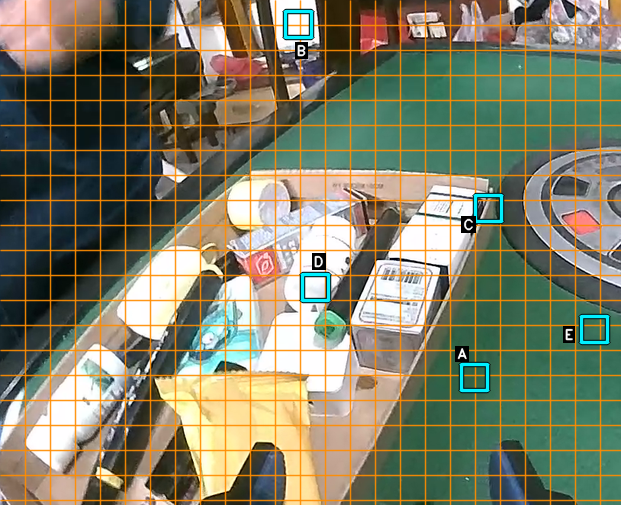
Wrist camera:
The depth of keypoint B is 250.7 centimetres.
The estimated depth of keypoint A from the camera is 21.1 centimetres.
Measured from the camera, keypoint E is 20.9 centimetres away.
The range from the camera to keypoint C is 26.0 centimetres.
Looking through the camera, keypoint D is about 24.7 centimetres away.
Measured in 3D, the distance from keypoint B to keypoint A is 268.2 centimetres.
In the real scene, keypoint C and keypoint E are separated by 9.2 centimetres, point to point.
